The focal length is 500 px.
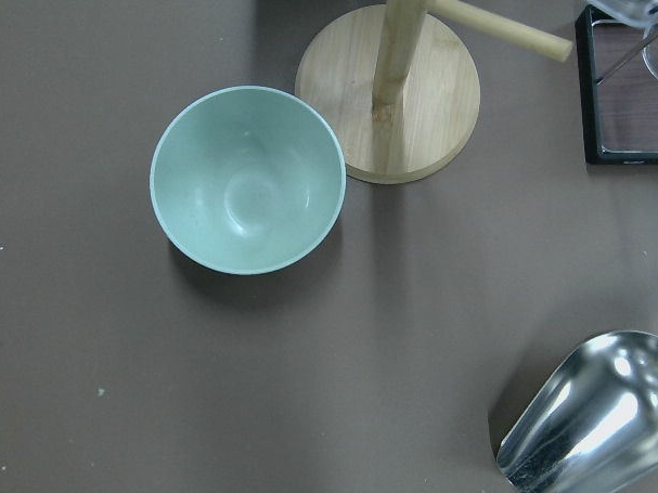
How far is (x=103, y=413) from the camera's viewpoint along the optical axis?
380 mm

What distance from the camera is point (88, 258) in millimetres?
398

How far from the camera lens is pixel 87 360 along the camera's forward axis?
0.386 metres

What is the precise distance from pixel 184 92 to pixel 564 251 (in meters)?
0.336

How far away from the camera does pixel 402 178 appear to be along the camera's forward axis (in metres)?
0.401

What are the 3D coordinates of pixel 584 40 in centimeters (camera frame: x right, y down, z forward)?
(21.5, -17.3, 41.8)

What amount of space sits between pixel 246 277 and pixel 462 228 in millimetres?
177

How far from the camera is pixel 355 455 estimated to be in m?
0.375

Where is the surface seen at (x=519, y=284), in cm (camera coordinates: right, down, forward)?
(15.1, 3.0, 39.5)

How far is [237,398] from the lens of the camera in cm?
38.1

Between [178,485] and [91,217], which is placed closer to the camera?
[178,485]

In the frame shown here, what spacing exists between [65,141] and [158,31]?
0.120 metres

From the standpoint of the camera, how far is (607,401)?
360 mm

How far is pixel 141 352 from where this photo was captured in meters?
0.387

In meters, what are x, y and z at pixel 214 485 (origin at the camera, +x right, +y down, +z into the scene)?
(-0.085, 0.178, 0.372)

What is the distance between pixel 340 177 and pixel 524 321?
184 millimetres

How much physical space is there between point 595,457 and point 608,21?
351mm

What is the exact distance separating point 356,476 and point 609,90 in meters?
0.371

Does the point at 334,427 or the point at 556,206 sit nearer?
the point at 334,427

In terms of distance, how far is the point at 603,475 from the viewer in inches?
13.95

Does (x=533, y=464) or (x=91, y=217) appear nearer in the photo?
(x=533, y=464)
